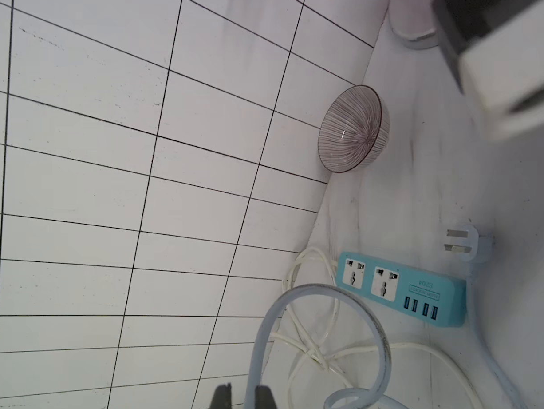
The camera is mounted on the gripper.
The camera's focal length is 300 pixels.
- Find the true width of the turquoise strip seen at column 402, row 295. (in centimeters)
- approx. 4.7 cm
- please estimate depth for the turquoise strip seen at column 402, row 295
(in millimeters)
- approx. 337 mm
